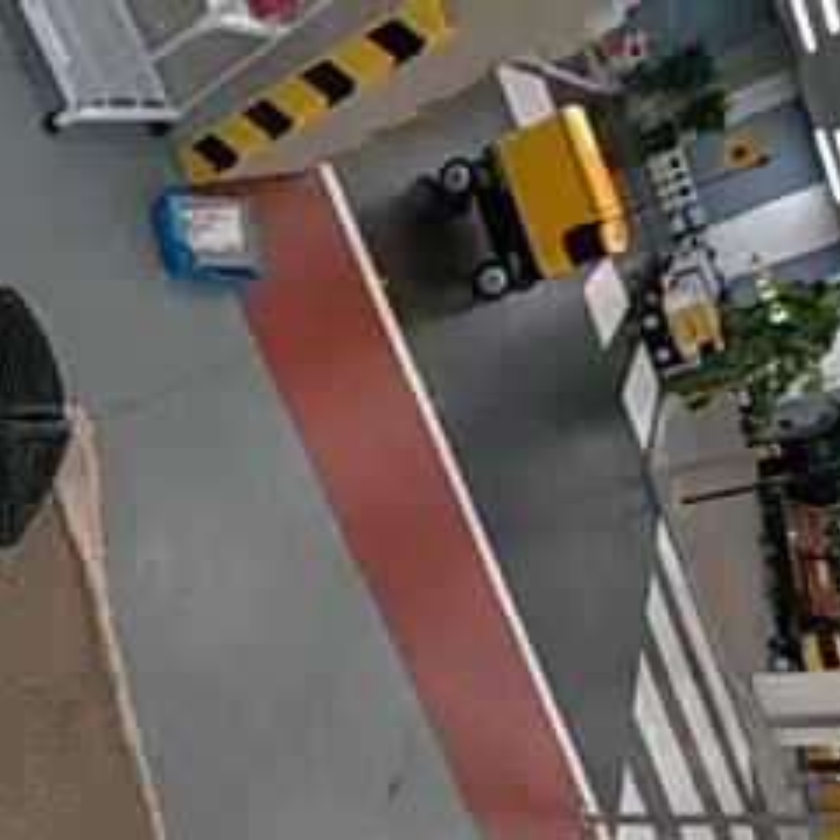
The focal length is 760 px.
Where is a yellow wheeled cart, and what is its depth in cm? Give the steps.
Pixel: (537, 183)
Endpoints: (504, 135), (559, 275)
Apparent span = sqrt((559 - 504)^2 + (275 - 135)^2) = 150 px
Actual span: about 72.0 cm
Depth = focal length * actual span / apparent span = 760 * 72.0 / 150 = 364.8 cm
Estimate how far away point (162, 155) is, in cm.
203.8
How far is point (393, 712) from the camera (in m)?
2.182
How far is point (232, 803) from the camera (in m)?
1.587
